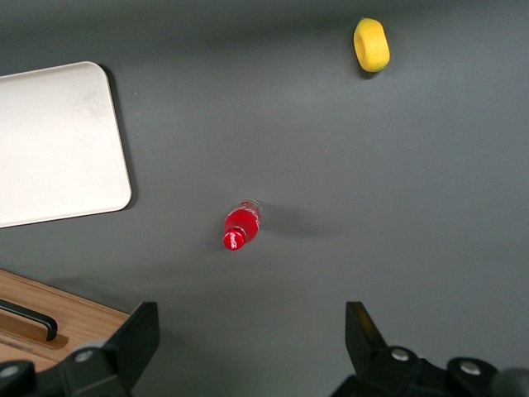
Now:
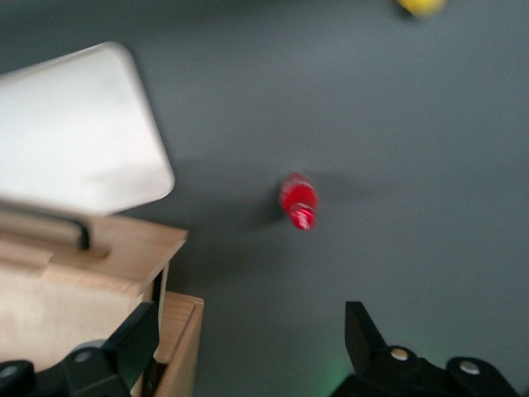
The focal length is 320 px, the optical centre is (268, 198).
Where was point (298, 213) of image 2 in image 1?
[231, 235]
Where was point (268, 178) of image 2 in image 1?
[222, 204]
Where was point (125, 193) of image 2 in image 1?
[82, 201]
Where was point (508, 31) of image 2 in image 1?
[450, 97]
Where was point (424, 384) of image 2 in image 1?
on the gripper
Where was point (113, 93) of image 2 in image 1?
[87, 107]
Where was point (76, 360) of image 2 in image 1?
on the gripper
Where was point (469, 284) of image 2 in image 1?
[414, 337]
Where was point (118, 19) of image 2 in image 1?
[102, 43]
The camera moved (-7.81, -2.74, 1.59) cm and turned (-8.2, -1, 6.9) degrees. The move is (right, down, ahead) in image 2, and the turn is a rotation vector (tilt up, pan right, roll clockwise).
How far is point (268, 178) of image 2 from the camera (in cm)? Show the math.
Match in image 1: (222, 204)
Lens distortion: small
Without the rotation = (222, 204) rotated by (8.2, 1, -6.9) degrees = (226, 163)
Disparity in x = 226 - 268 = -42 px
Pixels from centre = 226 - 268 = -42 px
Depth = (focal length · move right - pixels from centre · move ahead) / disparity = (320 · (-7.81) - (-42) · 1.59) / (-42) = (-2499.2 - (-66.78)) / (-42) = -2432.42 / (-42) = 57.9 cm
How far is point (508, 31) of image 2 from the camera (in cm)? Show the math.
Match in image 1: (450, 97)
Lens distortion: small
Without the rotation = (450, 97) rotated by (8.2, 1, -6.9) degrees = (452, 19)
Disparity in x = 452 - 508 = -56 px
Pixels from centre = 452 - 268 = 184 px
Depth = (focal length · move right - pixels from centre · move ahead) / disparity = (320 · (-7.81) - 184 · 1.59) / (-56) = (-2499.2 - 292.56) / (-56) = -2791.76 / (-56) = 49.9 cm
